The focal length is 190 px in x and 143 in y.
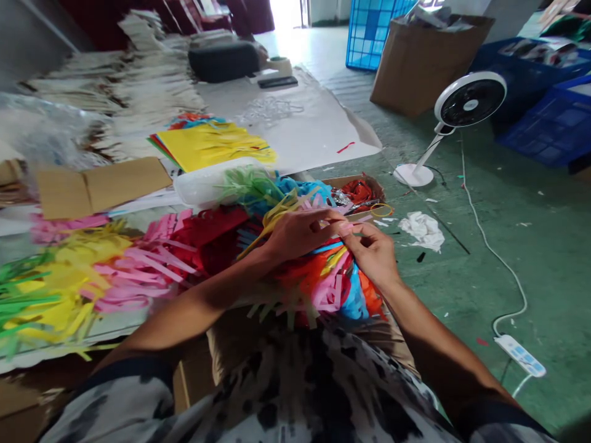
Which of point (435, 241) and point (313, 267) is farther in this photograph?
point (435, 241)

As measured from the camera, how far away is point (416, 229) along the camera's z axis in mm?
352

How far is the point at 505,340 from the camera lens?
2.822 feet

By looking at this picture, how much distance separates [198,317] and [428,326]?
314mm

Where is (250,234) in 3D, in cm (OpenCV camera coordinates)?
(-8.7, 3.6, 39.0)

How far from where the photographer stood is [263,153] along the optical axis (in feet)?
1.76

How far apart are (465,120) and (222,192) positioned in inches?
48.78

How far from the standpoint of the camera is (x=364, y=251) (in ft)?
0.93

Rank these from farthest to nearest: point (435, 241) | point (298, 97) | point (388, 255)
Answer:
point (298, 97), point (435, 241), point (388, 255)

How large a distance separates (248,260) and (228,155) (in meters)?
0.41

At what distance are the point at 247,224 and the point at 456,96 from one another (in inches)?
44.77

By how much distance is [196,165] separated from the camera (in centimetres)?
49.5

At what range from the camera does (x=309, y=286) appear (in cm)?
29.8

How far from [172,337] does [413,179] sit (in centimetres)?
167.9

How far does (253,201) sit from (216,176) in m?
0.14

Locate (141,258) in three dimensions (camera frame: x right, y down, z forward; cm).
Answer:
(-26.5, 8.7, 36.0)

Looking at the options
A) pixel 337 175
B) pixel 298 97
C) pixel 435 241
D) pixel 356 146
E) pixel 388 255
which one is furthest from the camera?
pixel 337 175

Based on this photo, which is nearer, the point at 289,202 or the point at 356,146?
the point at 289,202

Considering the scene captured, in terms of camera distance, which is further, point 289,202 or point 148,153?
point 148,153

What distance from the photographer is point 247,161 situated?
0.47m

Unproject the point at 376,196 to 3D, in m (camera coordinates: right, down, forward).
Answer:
(0.481, -0.193, 1.096)

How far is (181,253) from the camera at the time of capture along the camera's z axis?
380 millimetres

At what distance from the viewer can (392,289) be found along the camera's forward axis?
0.896 ft
